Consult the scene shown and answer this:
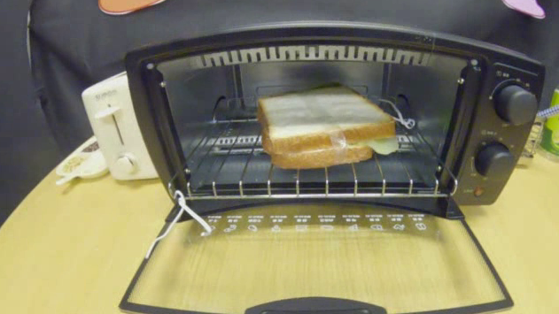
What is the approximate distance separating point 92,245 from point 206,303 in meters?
0.174

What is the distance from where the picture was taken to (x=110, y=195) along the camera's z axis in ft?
1.123

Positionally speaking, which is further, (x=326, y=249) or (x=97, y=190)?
(x=97, y=190)

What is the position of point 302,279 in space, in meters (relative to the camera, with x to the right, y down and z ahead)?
(0.016, 0.105, 0.195)

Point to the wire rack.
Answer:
(311, 175)

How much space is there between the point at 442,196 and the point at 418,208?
0.027 metres

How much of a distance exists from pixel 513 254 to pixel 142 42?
0.810 m

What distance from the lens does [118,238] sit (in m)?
0.262

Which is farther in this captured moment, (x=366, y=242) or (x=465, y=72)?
(x=366, y=242)

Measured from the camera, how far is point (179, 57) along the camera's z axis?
0.597 ft

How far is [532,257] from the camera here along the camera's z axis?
0.168 m

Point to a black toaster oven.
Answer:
[336, 118]

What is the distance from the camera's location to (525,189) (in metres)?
0.254

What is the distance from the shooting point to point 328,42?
0.549 ft

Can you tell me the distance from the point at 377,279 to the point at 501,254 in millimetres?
124

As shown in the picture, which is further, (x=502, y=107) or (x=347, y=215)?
(x=347, y=215)

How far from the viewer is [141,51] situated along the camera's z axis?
17.4 centimetres

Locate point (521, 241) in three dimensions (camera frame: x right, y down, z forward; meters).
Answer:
(0.231, 0.078, 0.188)

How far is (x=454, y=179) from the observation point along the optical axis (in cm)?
21.4
